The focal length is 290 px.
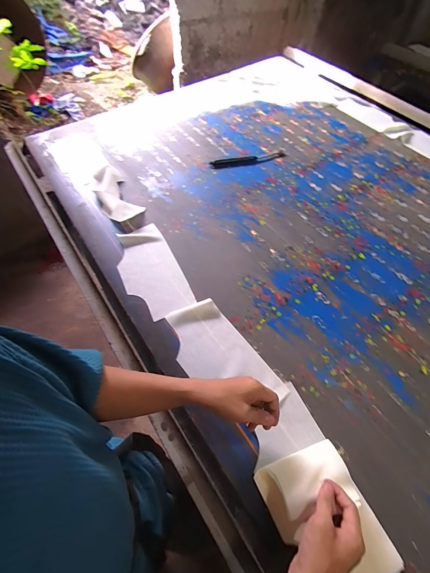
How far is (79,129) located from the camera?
3.217 feet

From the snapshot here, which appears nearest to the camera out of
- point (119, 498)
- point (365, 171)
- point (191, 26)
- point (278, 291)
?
point (119, 498)

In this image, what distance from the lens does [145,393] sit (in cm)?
42.9

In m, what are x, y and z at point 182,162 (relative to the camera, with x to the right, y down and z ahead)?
(-0.104, -0.395, 0.907)

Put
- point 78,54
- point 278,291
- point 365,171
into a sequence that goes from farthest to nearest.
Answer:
point 78,54 > point 365,171 > point 278,291

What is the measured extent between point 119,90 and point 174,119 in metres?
0.942

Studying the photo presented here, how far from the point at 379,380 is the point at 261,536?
1.118 ft

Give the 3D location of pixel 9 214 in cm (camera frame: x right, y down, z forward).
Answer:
(-113.0, -39.8, 157.2)

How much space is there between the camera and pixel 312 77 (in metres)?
1.273

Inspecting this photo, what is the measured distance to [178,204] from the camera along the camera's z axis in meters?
0.806

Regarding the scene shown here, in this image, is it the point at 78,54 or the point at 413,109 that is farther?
the point at 78,54

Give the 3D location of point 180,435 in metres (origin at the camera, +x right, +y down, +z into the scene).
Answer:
(-0.062, 0.265, 0.509)

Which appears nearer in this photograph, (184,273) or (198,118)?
(184,273)

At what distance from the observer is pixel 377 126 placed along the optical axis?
1046 millimetres

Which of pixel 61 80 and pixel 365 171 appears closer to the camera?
pixel 365 171

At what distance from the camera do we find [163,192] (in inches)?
32.95

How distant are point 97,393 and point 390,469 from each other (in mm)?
490

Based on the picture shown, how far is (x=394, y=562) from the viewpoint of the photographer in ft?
1.329

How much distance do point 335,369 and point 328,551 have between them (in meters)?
0.289

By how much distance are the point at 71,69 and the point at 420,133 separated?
6.914 feet

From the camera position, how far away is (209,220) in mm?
773

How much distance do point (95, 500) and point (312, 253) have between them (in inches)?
25.27

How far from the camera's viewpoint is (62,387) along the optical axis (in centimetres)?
32.9
